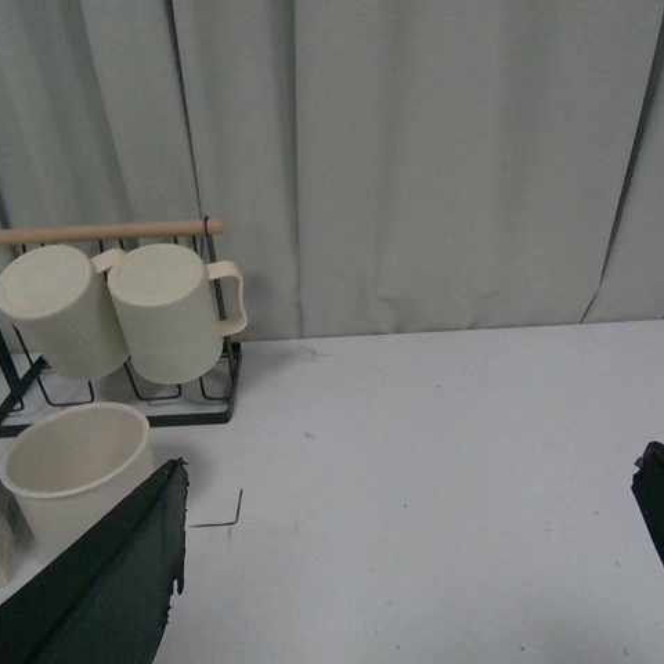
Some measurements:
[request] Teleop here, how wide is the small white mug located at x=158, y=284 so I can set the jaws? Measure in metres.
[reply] Approximately 0.112 m.
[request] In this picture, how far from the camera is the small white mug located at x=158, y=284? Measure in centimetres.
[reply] Approximately 43.0 cm.
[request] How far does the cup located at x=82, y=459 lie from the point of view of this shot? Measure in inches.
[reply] Approximately 16.5 in.
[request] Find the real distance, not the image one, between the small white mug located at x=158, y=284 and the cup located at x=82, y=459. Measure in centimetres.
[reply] Approximately 14.7 cm.
